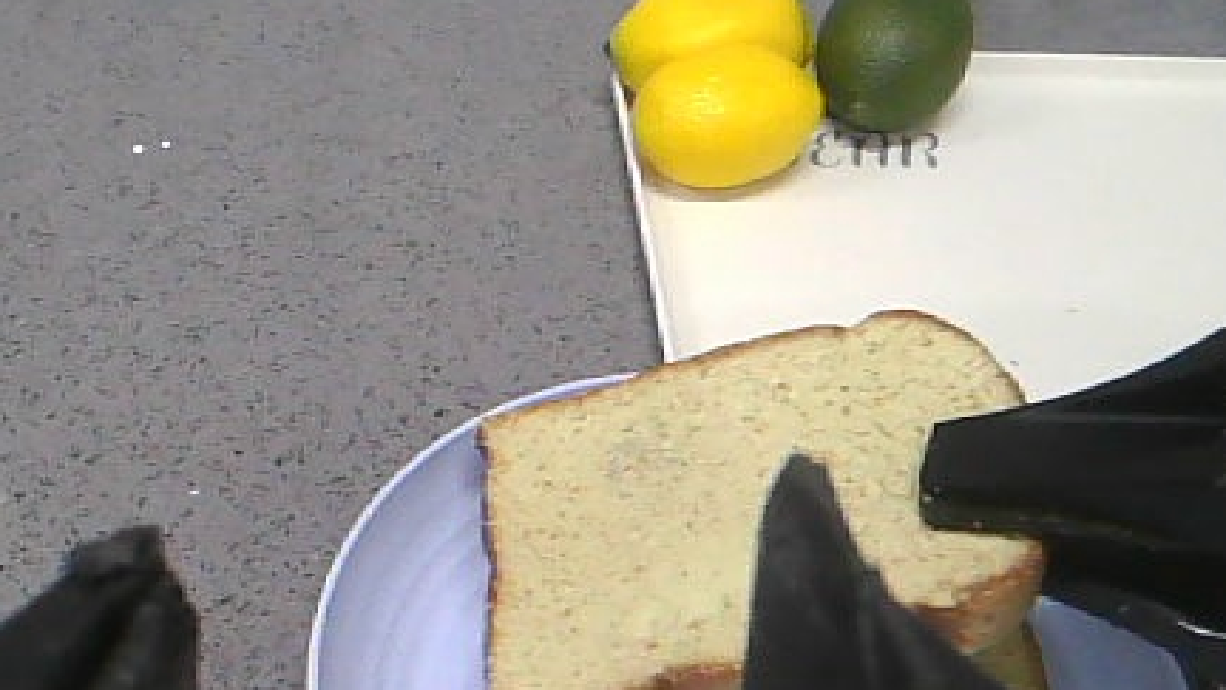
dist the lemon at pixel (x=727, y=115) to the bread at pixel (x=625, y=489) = 9.2 inches
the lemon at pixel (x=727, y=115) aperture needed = 3.0 inches
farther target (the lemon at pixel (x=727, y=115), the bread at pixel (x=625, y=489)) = the lemon
